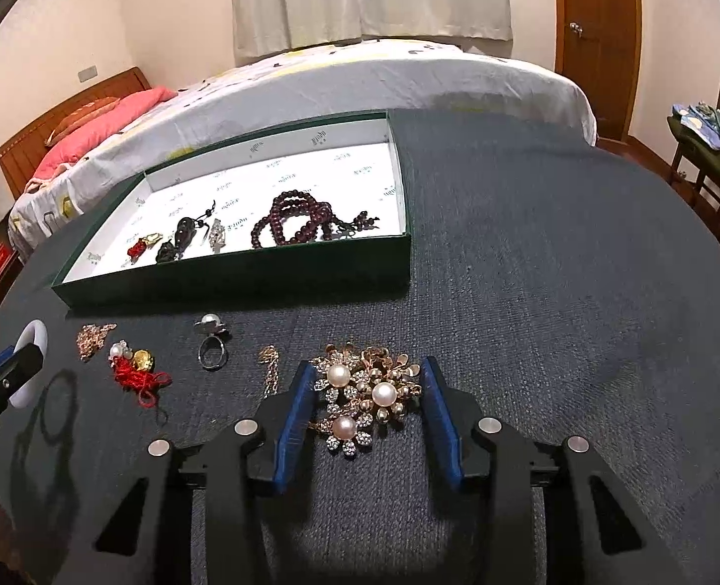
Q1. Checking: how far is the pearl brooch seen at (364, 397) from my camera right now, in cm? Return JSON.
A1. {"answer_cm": 11.9}

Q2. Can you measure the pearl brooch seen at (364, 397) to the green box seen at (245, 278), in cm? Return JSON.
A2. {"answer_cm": 9.3}

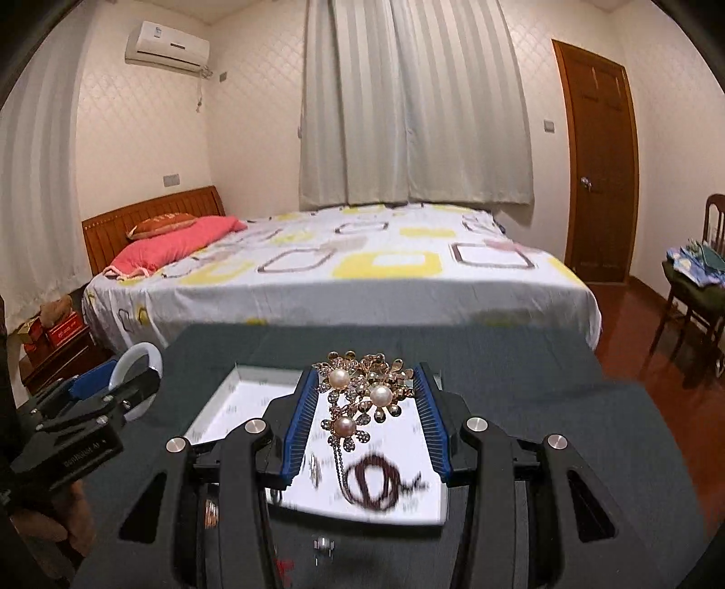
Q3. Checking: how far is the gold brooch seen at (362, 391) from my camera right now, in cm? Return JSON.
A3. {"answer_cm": 12.0}

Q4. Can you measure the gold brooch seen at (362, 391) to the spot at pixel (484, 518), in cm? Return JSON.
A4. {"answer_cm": 8.2}

